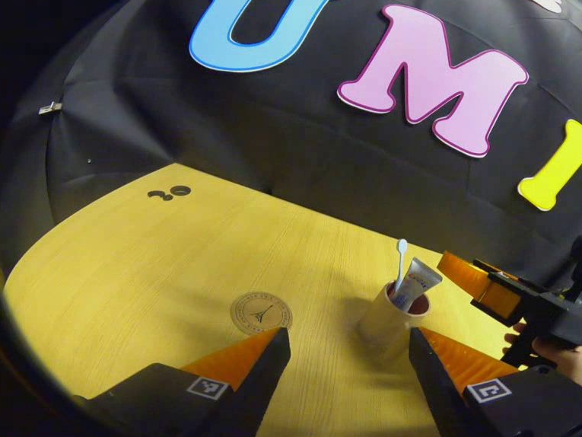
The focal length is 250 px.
worktop (x, y): (x=171, y=265)
coaster in view: yes
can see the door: no
pixel of the cup: (x=388, y=324)
sensor-to-spot at pixel (x=521, y=234) distance: 46.4 cm
